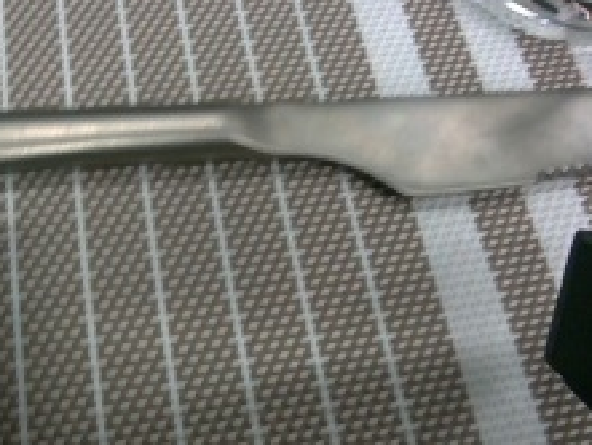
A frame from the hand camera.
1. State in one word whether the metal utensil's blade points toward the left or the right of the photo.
Right
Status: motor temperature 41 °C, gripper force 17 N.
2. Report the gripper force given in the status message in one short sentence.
The gripper force is 17 N.
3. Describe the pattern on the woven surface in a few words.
Brown-and-white weave with white stripes
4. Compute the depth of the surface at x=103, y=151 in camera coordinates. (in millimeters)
106
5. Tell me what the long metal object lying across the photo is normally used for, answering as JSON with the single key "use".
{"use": "cutting food"}
